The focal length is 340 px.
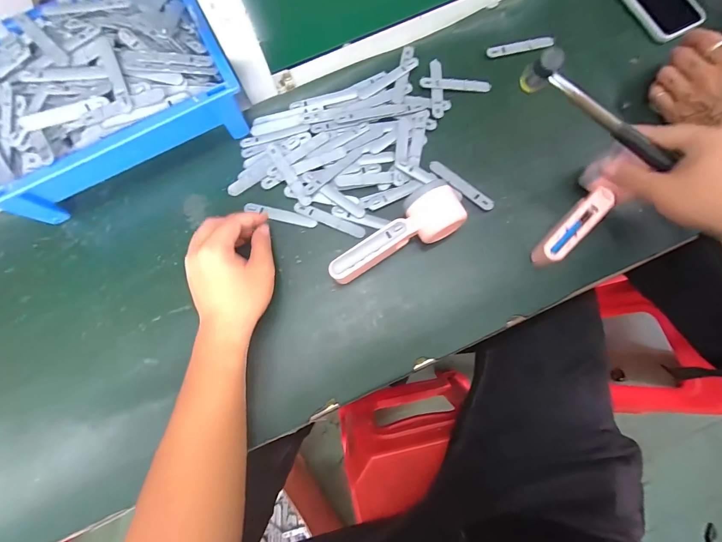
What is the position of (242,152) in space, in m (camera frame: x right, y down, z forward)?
(-0.156, -0.157, 0.452)

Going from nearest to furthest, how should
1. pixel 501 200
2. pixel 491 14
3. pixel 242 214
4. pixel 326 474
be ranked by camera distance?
pixel 242 214 < pixel 501 200 < pixel 491 14 < pixel 326 474

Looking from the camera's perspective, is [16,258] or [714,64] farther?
[16,258]

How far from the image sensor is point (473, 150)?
0.460 m

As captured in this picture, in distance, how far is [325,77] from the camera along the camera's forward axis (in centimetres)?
47.8

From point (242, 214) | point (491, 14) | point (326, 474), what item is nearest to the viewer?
point (242, 214)

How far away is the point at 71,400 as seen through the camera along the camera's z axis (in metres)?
0.396

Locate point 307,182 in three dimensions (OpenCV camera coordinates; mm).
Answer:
(-68, -112, 432)

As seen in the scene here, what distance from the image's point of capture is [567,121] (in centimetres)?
44.2

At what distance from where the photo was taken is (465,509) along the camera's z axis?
40.6 cm

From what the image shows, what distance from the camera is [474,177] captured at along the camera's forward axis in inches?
17.89

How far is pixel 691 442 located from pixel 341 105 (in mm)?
1358

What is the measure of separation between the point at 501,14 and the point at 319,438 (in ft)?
3.622

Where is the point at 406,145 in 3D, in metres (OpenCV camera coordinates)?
(0.059, -0.163, 0.442)

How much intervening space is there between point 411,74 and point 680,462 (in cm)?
137.1

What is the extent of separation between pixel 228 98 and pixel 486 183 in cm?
33.2

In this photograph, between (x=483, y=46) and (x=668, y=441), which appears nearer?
(x=483, y=46)

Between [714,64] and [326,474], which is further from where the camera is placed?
[326,474]

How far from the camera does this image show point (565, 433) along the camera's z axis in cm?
43.3

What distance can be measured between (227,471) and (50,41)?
1.612 feet

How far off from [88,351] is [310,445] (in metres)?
0.795

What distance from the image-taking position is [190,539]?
0.874ft

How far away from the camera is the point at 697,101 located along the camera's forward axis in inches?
15.87
